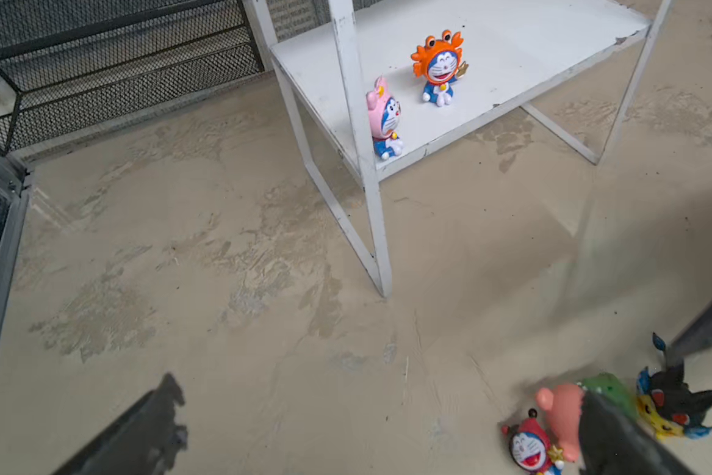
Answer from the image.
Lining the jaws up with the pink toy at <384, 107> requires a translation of 1 centimetre to the right and 1 centimetre up.
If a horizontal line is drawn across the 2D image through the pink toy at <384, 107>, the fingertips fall below it.
